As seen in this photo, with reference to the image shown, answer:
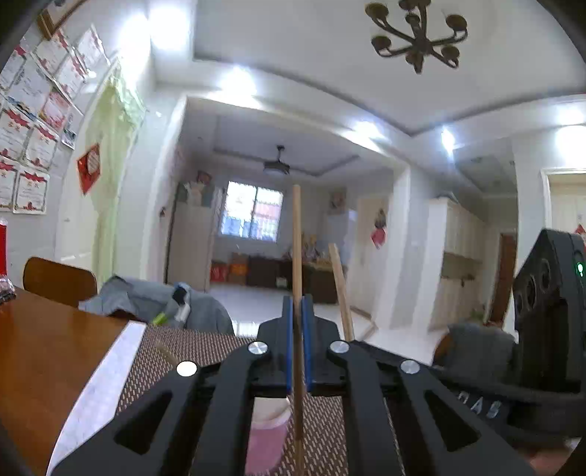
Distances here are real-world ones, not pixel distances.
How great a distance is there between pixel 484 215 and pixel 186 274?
224.60 inches

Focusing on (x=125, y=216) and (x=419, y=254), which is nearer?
(x=125, y=216)

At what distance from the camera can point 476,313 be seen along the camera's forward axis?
318.5cm

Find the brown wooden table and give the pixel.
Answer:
(44,353)

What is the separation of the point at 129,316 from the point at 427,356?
8.838 feet

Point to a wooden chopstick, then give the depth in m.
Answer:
(296, 249), 0.150 m

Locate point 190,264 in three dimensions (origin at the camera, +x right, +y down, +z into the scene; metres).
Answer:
(-1.624, 0.418, 3.354)

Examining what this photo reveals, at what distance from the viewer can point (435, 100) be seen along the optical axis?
161.3 centimetres

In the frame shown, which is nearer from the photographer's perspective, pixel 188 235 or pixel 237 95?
pixel 237 95

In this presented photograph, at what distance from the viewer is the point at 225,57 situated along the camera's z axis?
1.57m

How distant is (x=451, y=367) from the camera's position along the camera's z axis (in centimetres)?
53.8

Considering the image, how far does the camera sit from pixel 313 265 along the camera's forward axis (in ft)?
12.40

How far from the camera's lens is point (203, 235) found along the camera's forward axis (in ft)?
11.18

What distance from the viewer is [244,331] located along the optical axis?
2308mm

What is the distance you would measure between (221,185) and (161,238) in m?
2.27

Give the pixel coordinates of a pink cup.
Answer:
[267,435]

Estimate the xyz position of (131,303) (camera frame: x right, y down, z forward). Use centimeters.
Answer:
(-51.4, 20.4, 57.1)

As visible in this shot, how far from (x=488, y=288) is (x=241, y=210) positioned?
5332 mm

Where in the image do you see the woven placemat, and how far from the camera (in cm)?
(204, 349), 47.0 cm

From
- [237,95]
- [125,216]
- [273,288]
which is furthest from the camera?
[273,288]

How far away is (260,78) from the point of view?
1.83 meters

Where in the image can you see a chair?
[59, 281]
